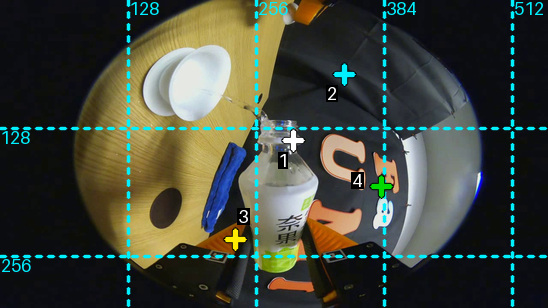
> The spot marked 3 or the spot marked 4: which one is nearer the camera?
the spot marked 3
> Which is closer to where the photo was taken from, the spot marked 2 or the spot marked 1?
the spot marked 1
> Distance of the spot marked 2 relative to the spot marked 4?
87 cm
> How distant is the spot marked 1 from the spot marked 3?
10 cm
